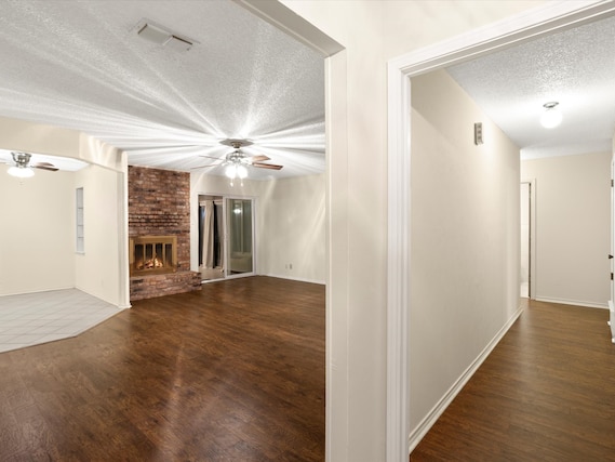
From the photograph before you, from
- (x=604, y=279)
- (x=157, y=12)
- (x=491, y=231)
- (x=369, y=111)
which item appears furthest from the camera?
(x=604, y=279)

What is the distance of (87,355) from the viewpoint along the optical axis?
3.37 metres

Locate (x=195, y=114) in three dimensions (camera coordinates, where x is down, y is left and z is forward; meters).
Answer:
(-1.22, 1.18, 3.43)

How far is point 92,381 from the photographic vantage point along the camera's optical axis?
9.22ft

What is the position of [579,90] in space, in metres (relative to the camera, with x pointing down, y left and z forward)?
(-1.24, -2.40, 2.93)

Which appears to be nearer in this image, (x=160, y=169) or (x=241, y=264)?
(x=160, y=169)

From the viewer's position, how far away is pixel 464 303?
9.17ft

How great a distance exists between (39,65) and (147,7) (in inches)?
49.3

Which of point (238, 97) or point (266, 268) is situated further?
point (266, 268)

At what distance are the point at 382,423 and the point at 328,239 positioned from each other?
94 centimetres

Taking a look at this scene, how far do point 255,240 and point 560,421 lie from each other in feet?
23.6

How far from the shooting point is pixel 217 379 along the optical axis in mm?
2842

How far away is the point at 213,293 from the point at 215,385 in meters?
3.74

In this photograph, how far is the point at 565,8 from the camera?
113 centimetres

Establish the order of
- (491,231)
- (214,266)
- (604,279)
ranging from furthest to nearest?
1. (214,266)
2. (604,279)
3. (491,231)

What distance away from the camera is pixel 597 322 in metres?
4.45

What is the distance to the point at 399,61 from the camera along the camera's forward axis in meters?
1.54

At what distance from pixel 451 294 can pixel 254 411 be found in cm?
170

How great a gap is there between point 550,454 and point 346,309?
167cm

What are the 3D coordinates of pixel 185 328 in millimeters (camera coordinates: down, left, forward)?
(1254, 1577, 4215)

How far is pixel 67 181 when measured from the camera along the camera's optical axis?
6911 millimetres

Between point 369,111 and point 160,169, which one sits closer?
point 369,111

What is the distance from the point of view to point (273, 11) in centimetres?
112
